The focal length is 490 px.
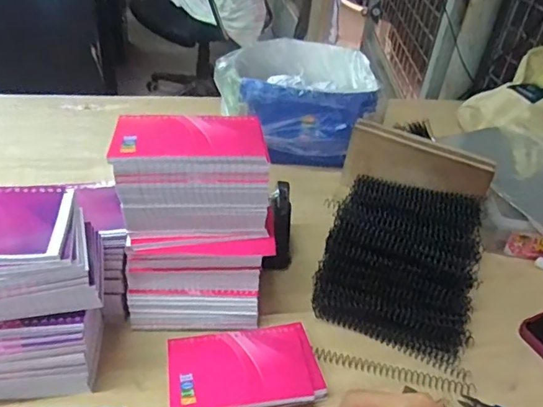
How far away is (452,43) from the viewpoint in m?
1.089

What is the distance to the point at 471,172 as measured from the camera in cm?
65.2

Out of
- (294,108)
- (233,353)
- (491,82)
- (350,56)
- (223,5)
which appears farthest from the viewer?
(223,5)

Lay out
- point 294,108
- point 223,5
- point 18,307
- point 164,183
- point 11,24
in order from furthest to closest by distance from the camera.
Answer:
point 223,5
point 11,24
point 294,108
point 164,183
point 18,307

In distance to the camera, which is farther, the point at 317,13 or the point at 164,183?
the point at 317,13

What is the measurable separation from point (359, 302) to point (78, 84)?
2212 millimetres

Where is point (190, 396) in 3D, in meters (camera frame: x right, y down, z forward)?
(-0.073, 0.173, 0.439)

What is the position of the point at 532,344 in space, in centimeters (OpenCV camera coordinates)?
(29.9, 16.1, 55.3)

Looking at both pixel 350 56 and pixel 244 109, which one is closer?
pixel 244 109

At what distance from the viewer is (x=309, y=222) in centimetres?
66.1

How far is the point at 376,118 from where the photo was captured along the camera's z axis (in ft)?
2.497

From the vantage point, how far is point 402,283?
539 millimetres

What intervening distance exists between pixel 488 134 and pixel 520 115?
11.0 cm

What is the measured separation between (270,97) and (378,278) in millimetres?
313

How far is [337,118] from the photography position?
2.344 ft

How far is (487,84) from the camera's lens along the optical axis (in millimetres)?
1150

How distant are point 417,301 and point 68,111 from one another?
67.4 centimetres

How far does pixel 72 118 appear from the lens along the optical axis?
0.839 metres

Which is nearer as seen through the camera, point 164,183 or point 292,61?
point 164,183

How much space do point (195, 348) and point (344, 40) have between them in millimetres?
2299

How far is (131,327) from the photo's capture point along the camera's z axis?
0.513 metres

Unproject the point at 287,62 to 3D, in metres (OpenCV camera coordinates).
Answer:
(0.029, -0.256, 0.882)

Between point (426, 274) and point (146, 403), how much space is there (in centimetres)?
31.9
